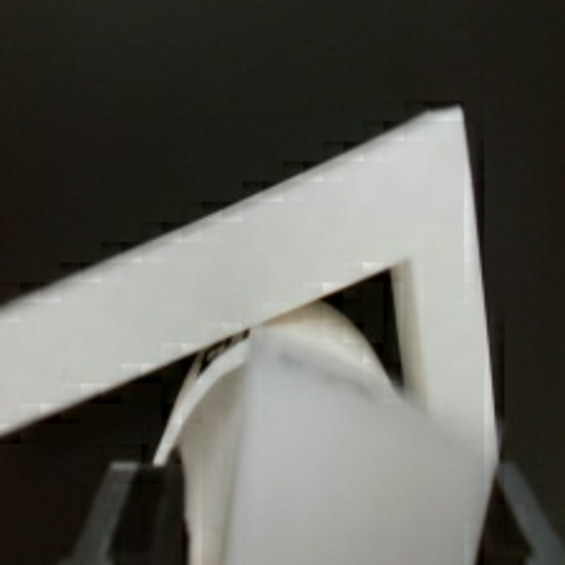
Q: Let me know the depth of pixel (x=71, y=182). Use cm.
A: About 14.6 centimeters
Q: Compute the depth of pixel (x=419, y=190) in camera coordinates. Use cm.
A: About 11.8 centimeters
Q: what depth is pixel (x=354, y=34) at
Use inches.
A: About 5.6 inches
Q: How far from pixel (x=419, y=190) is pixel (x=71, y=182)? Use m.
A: About 0.121 meters
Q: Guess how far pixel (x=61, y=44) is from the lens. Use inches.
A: About 5.6 inches
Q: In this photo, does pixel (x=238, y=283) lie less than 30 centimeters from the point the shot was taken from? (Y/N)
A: Y
